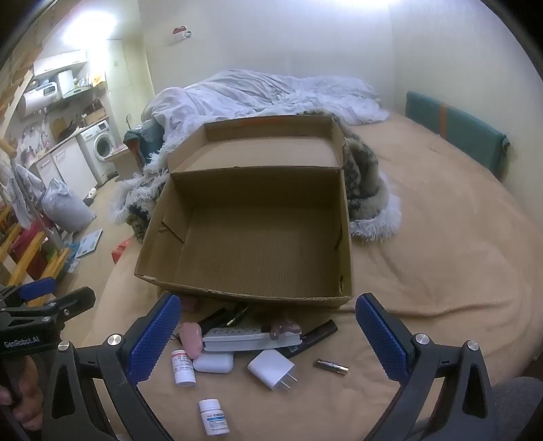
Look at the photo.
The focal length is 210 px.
Which is nearer to the camera, would you say: point column 197, row 380 or point column 365, row 95? Format: JSON
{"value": "point column 197, row 380"}
Is point column 240, row 395 nearer than 30 cm to the camera or not? Format: JSON
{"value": true}
Which is farther away in this picture, point column 115, row 117 or point column 269, row 381? Format: JSON
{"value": "point column 115, row 117"}
Which one is more distant from the lens: point column 257, row 99 or point column 149, row 231? Format: JSON
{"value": "point column 257, row 99"}
How far is it from point column 240, row 395 over to point column 149, row 231 in cm? Format: JSON
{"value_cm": 26.0}
